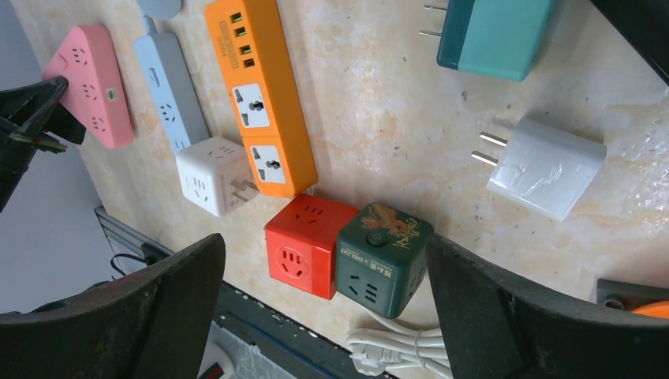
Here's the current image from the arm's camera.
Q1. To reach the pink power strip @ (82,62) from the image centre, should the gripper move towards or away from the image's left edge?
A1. towards

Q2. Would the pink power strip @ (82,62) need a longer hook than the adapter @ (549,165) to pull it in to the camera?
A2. yes

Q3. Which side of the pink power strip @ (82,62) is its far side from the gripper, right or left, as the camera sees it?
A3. left

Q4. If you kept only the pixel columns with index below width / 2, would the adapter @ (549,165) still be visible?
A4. no

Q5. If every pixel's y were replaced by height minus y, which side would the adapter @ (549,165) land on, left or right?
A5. right

